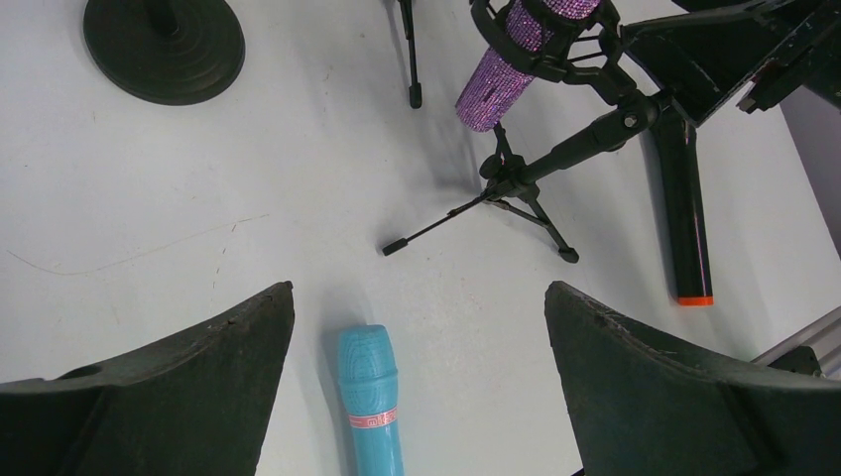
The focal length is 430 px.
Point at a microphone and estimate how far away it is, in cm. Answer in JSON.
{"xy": [366, 354], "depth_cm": 31.0}
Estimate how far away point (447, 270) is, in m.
0.39
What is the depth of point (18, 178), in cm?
29.0
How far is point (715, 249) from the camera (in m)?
0.51
